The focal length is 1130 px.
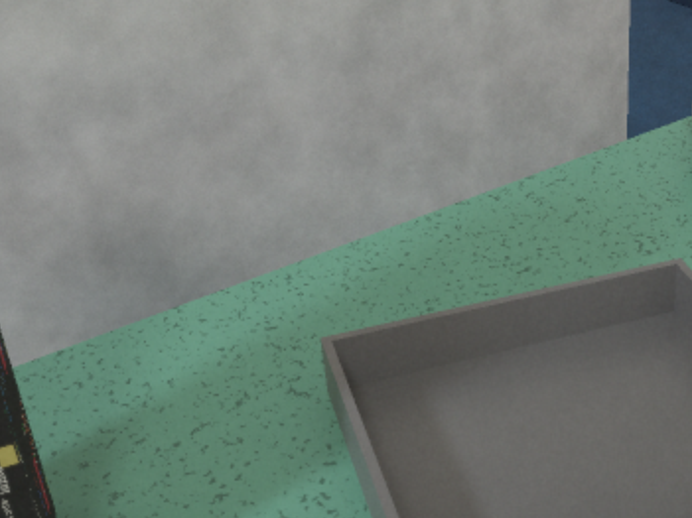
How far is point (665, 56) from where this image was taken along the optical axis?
9.269 feet

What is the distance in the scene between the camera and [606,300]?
0.533m

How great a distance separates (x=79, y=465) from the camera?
504 mm

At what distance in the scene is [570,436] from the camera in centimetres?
47.7

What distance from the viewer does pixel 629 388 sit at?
49.9cm

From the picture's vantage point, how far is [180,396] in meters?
0.538

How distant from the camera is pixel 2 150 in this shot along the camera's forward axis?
0.748 metres

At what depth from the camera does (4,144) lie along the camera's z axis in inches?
29.42

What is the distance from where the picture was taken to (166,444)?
0.510m
